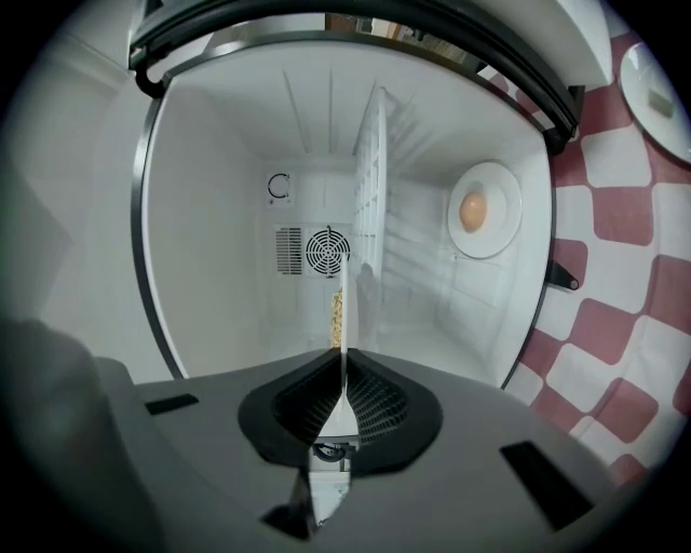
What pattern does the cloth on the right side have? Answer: Reddish and white checks
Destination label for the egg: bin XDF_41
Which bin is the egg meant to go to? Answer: The egg should go to bin XDF_41.
The spot at <438, 186> or the point at <373, 193>: which one is farther away from the camera? Reply in plain English. Answer: My answer is the spot at <438, 186>.
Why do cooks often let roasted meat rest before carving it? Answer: Resting helps the meat keep more of its juices when it is cut.
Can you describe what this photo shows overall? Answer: The gripper is looking into an open white compartment with a slatted divider and a round vent on its back wall. An egg sits on a white plate to the right of the divider. Outside, a checked cloth lies on the right, with another white plate holding a pale block.
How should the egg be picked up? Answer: Grip it gently and evenly so the shell doesn't crack.
